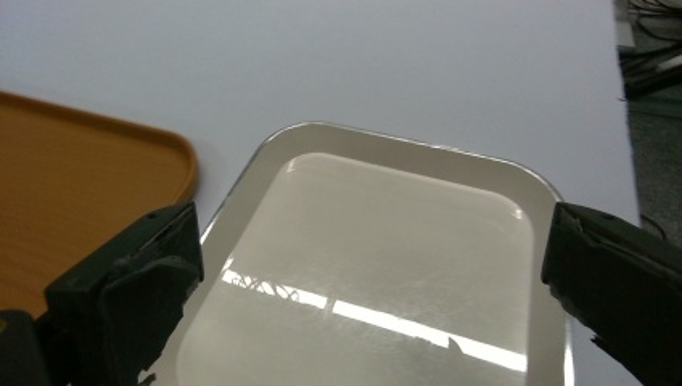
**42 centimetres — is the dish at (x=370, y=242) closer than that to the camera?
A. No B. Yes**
B

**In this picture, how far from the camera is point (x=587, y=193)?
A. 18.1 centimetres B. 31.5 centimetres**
A

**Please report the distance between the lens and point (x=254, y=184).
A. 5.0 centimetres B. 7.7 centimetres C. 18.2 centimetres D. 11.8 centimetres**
C

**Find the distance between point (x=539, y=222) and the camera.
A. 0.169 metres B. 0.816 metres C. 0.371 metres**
A

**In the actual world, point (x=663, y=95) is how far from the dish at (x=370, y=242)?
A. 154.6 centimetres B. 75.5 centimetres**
A

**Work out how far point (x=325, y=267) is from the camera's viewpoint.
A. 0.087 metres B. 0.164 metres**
B

